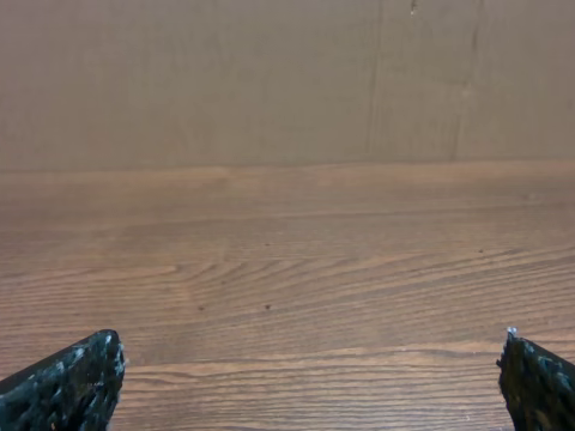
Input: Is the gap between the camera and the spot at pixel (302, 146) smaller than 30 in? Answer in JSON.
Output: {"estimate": true}
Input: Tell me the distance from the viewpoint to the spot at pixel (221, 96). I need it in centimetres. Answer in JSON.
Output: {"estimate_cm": 57.5}
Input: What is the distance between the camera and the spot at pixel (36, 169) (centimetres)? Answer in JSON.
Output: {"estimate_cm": 62.4}
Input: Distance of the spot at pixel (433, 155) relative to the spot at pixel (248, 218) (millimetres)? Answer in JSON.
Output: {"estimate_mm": 337}
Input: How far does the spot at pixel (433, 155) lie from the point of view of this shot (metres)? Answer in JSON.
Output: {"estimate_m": 0.625}
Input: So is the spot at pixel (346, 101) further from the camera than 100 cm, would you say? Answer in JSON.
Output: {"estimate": false}
